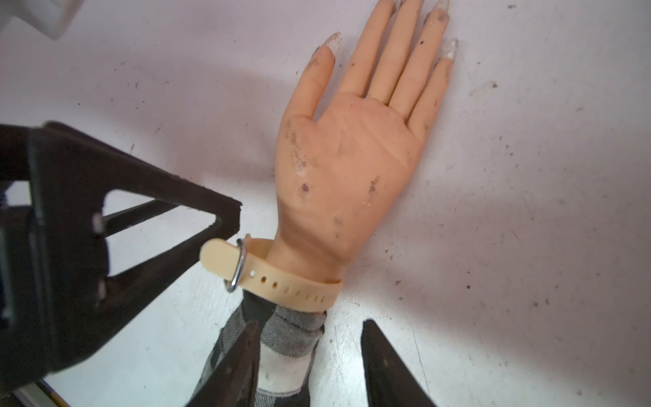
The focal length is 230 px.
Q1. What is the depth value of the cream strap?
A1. 11.6 centimeters

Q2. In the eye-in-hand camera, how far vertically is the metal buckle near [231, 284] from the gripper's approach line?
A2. 0.8 centimeters up

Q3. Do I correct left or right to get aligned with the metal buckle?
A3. left

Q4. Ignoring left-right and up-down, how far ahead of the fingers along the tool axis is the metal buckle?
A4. 1.7 centimeters

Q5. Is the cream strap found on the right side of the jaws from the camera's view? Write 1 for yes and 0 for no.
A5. 0

